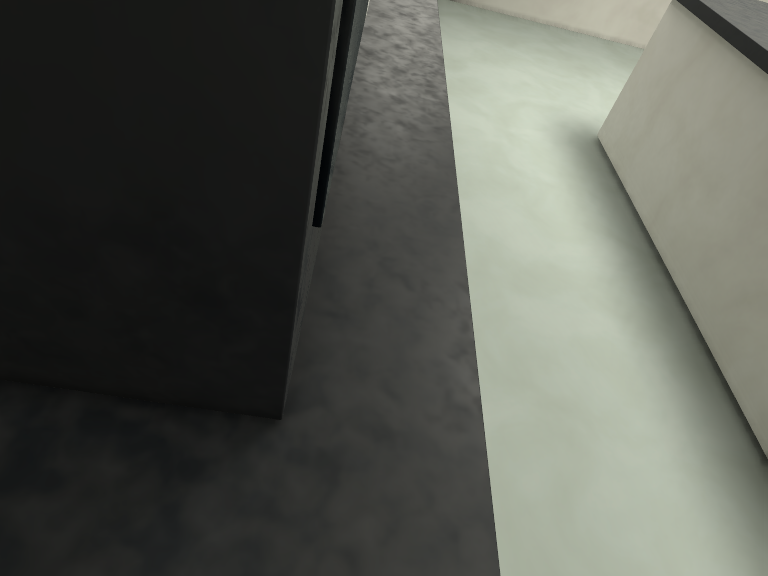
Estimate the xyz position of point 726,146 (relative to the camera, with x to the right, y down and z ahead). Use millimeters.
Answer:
(1376, -569, 2023)

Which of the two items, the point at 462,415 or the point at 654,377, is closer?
the point at 462,415

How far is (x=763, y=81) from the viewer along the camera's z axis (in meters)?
1.895

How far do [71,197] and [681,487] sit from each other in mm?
1717

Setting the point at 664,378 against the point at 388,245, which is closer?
the point at 388,245

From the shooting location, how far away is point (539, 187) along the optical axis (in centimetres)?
255.3

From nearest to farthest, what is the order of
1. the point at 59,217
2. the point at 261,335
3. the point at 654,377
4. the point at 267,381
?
the point at 59,217, the point at 261,335, the point at 267,381, the point at 654,377

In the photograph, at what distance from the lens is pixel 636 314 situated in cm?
200.9

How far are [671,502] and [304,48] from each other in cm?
164.7

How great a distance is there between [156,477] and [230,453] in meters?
0.068

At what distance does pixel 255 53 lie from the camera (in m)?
0.269

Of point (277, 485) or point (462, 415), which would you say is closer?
point (277, 485)

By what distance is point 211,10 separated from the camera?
0.255m

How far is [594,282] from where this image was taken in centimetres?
209.8

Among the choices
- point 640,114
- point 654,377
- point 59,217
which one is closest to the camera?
point 59,217

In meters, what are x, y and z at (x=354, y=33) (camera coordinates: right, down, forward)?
(-0.022, -0.192, 0.380)

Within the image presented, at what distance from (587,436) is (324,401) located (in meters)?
1.249

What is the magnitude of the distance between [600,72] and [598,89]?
15.97 inches

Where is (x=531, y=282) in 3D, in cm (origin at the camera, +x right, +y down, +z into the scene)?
(59.0, -2.2, 201.2)

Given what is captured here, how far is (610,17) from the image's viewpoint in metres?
4.616

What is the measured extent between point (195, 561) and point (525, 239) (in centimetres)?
199.4

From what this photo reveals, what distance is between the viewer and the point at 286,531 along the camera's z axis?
0.462 m

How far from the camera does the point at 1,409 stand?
0.485 meters
